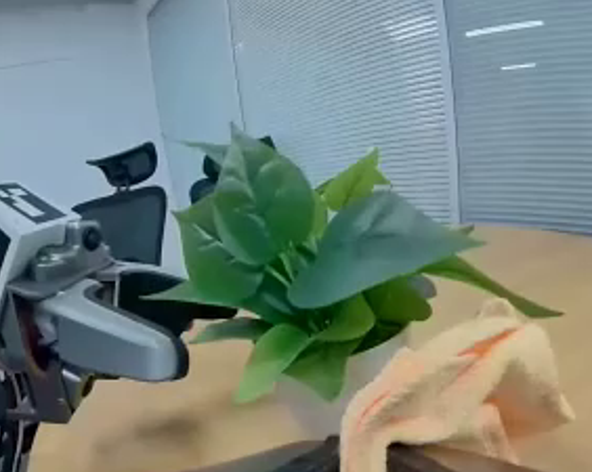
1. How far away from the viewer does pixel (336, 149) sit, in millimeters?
In this image, the depth of pixel (336, 149) is roughly 1300 mm.
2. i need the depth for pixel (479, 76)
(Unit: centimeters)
Pixel (479, 76) has a depth from the camera of 82.0 cm.
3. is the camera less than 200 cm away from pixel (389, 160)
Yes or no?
Yes.
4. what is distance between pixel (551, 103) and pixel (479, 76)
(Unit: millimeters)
As the crow flies, pixel (551, 103) to pixel (479, 76) is 229 mm.
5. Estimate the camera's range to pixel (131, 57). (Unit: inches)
Pixel (131, 57) appears at a camera distance of 96.9 in.
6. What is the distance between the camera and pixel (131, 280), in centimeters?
In this image, the depth of pixel (131, 280) is roughly 24.8 cm.
